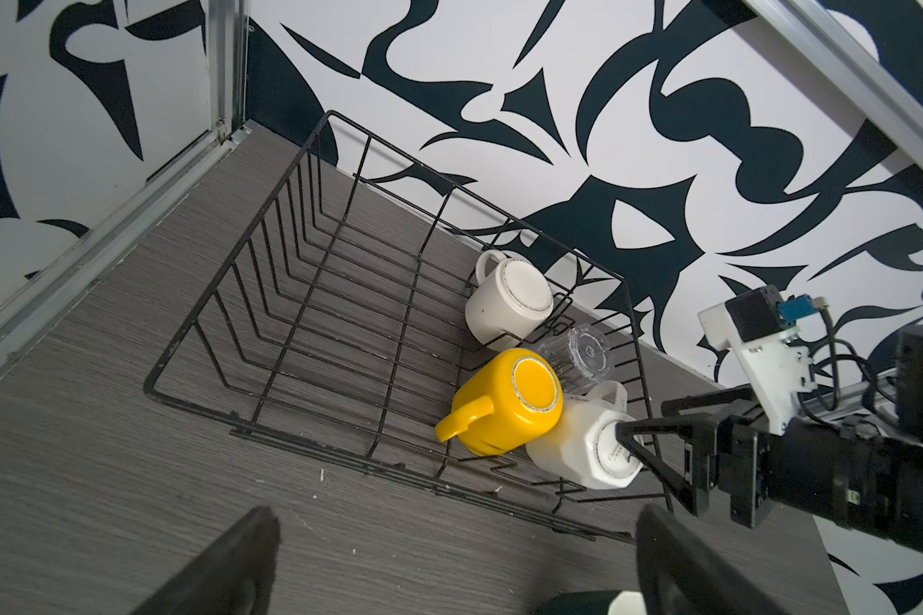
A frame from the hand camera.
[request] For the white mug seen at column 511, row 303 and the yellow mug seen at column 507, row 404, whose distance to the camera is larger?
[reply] white mug
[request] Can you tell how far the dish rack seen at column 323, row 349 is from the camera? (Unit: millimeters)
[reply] 391
